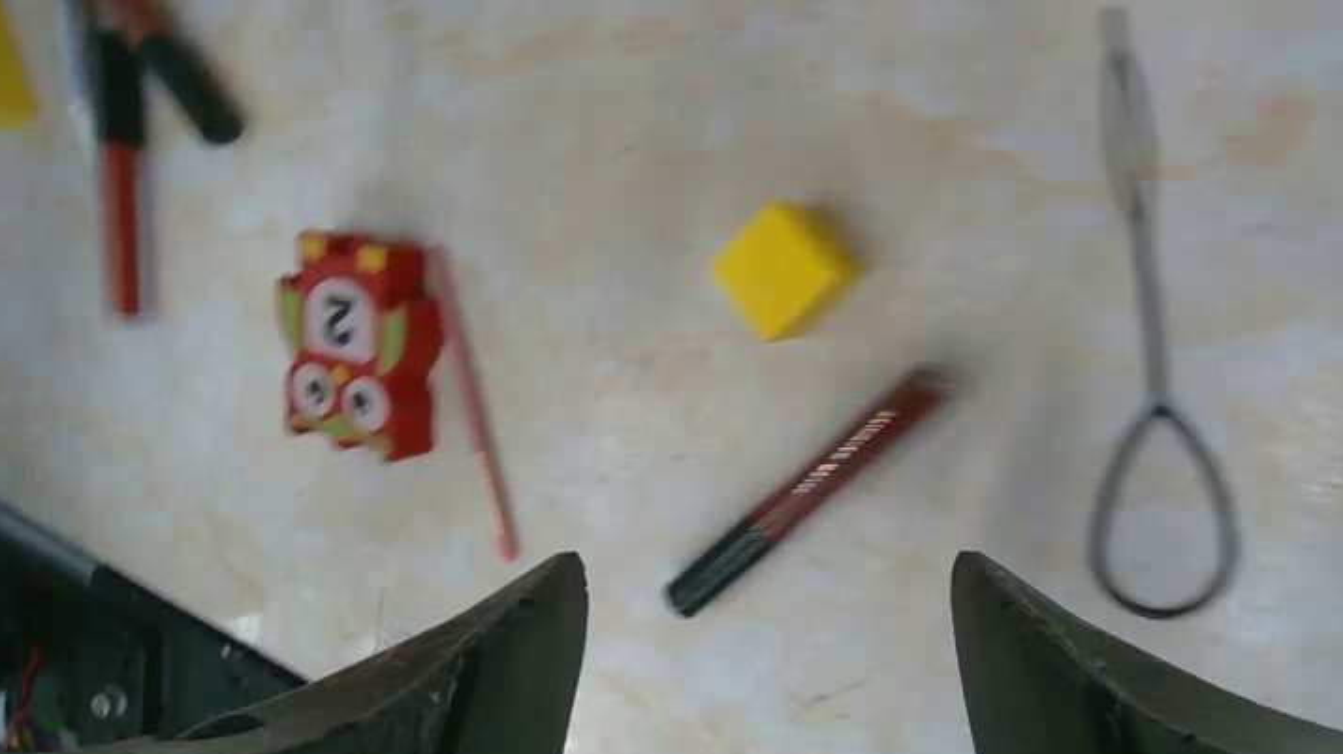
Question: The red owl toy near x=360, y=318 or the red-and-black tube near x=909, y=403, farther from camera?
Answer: The red owl toy is deeper.

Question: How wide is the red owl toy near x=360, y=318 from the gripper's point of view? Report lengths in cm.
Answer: Maybe 5.3 cm.

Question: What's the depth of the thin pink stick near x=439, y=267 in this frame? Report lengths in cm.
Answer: It's roughly 26.4 cm from the lens.

